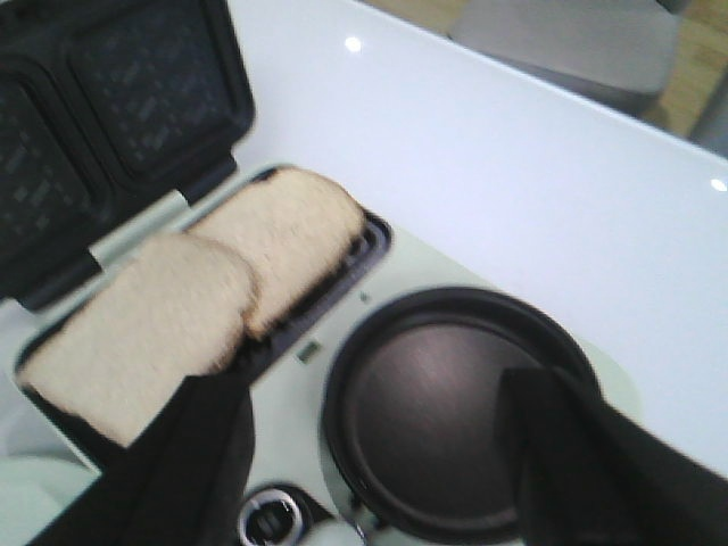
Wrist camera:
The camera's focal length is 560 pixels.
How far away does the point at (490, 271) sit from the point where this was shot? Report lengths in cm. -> I'd say 46.9 cm.
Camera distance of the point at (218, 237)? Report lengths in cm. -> It's about 40.2 cm away.
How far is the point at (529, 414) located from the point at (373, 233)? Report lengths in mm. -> Looks like 322 mm.
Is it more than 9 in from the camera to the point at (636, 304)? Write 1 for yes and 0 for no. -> 1
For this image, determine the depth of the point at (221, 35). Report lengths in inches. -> The camera is 15.5 in from the point at (221, 35).
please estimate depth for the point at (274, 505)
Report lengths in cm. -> Roughly 29.3 cm from the viewpoint.
